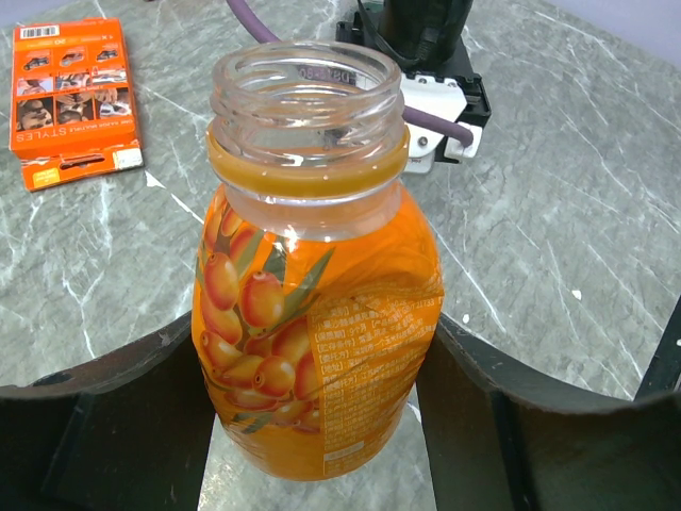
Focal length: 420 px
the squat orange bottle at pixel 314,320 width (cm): 5.6
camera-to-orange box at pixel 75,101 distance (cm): 37.5
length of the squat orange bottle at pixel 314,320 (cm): 11.7
